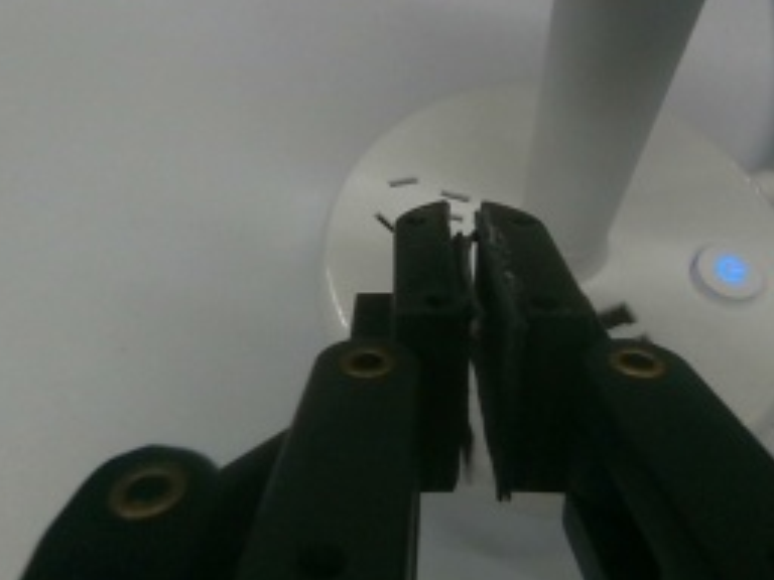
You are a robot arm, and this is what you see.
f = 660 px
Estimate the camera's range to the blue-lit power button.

15.6 centimetres.

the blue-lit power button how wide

1.7 centimetres.

